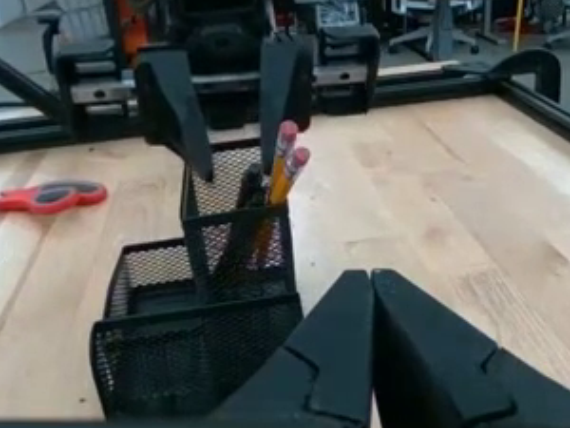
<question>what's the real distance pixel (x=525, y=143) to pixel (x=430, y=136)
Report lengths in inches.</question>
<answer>3.8in</answer>
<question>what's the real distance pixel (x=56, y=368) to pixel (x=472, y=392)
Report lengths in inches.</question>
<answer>13.7in</answer>
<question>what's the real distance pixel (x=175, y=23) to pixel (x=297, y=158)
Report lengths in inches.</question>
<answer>5.6in</answer>
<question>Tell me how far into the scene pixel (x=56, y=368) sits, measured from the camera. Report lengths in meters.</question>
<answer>0.367m</answer>
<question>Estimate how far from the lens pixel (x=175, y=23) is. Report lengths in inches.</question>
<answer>13.7in</answer>
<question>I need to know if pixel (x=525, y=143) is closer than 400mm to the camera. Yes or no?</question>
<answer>No</answer>
